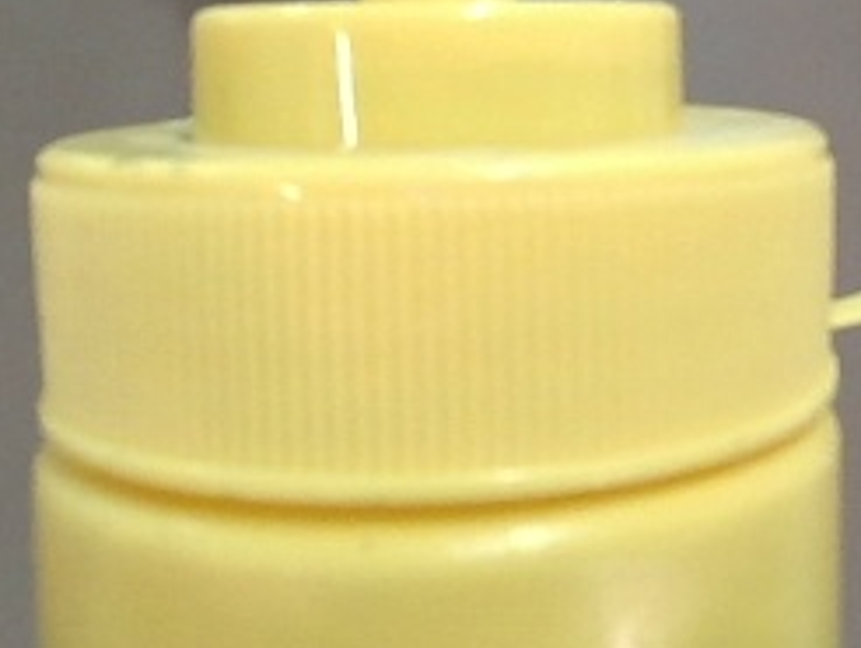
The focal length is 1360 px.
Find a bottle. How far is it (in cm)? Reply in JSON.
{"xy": [435, 467], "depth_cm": 8.2}
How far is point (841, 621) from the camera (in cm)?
43.0
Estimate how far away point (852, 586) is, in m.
0.438
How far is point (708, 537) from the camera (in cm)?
9.0
